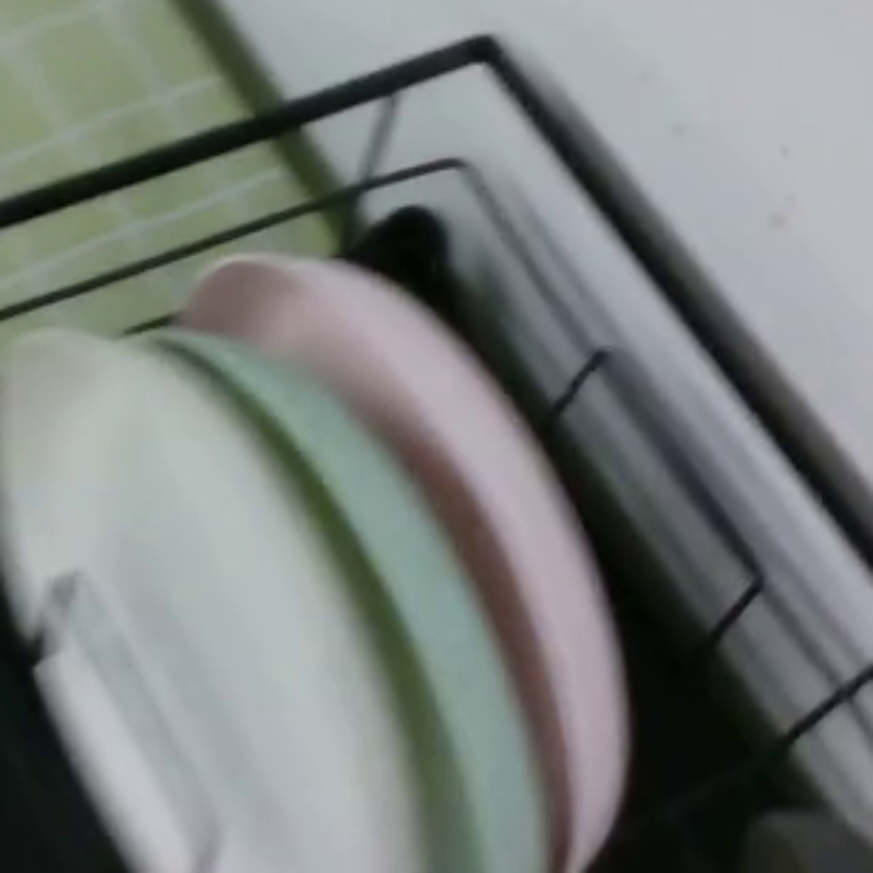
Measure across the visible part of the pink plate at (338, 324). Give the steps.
True span ≈ 15.2 cm
Opposite edges: (279, 256), (622, 790)
Span in pixels = √((622 - 279)² + (790 - 256)²) = 635 px
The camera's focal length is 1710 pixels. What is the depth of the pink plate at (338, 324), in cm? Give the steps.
Depth = focal length · true span / span in pixels = 1710 · 15.2 / 635 = 40.9 cm
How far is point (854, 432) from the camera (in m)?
0.475
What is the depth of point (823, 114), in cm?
44.2
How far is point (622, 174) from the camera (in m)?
0.524
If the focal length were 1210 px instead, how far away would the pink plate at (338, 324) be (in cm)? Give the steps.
Depth = focal length · true span / span in pixels = 1210 · 15.2 / 635 = 29.0 cm
